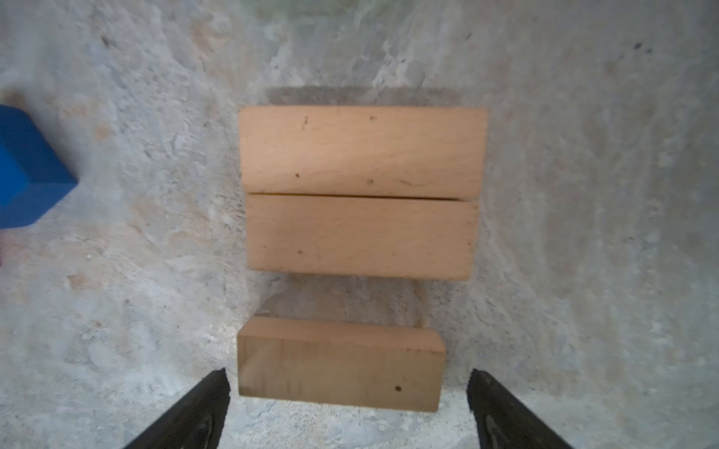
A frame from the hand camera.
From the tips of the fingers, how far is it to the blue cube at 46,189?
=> approx. 12.6 centimeters
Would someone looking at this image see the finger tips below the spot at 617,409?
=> no
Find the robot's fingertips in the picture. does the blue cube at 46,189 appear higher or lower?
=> higher
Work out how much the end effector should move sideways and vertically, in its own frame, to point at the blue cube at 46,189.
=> 10.5 centimeters left, then 6.3 centimeters up
